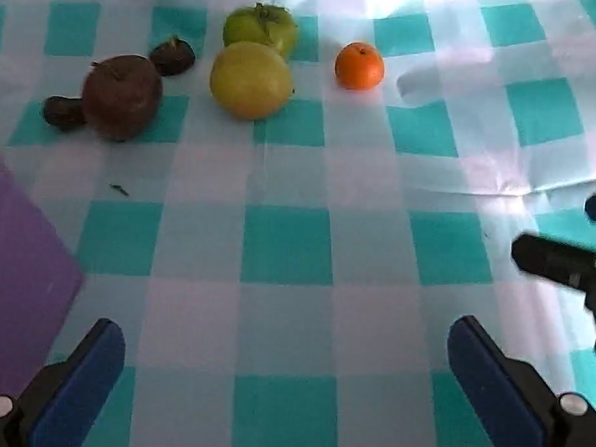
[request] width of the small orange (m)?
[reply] The width of the small orange is 0.044 meters.
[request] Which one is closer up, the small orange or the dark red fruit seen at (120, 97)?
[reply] Of the two, the small orange and the dark red fruit seen at (120, 97), the one nearest the camera is the dark red fruit.
